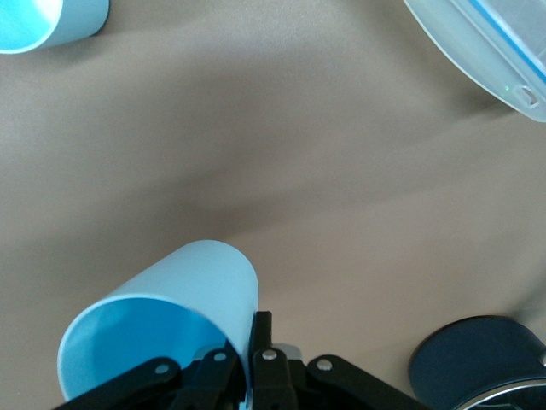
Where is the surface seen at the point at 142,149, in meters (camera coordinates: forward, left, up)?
(0.285, 0.115, 0.050)

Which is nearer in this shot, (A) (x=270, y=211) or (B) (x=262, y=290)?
(A) (x=270, y=211)

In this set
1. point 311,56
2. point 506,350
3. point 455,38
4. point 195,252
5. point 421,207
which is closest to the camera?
point 195,252

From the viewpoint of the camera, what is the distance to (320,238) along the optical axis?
0.328 meters

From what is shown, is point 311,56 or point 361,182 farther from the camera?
point 361,182

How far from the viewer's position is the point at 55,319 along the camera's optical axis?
1.193 feet

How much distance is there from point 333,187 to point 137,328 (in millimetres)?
199

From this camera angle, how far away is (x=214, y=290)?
143 millimetres

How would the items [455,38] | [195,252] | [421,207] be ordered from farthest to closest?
[421,207], [455,38], [195,252]

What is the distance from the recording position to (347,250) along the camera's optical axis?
33.5 centimetres

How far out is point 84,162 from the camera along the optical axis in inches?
11.38

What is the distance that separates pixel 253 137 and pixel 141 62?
0.105m

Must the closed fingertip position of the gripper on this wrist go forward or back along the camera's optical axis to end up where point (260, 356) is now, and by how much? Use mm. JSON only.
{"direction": "back", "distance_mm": 48}

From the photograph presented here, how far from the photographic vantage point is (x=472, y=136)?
0.289 m

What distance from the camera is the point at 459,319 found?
1.253ft

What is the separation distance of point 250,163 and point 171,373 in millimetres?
209

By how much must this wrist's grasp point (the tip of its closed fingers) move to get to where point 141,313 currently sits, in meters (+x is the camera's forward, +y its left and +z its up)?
(0.019, 0.064, 0.000)

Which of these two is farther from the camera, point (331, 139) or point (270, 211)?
point (270, 211)

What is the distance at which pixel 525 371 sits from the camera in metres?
0.315

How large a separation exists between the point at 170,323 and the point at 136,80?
0.188 m

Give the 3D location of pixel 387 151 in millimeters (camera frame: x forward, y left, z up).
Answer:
(293, -100, 49)

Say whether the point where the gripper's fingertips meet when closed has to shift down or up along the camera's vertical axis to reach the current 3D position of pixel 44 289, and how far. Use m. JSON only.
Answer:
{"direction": "down", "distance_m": 0.029}

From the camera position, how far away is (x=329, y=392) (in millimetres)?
101

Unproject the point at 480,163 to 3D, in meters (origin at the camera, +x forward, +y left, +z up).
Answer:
(0.300, -0.188, 0.039)

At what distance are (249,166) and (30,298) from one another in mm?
280

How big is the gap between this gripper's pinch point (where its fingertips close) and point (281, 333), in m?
0.236

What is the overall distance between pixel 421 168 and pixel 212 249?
21.2 cm
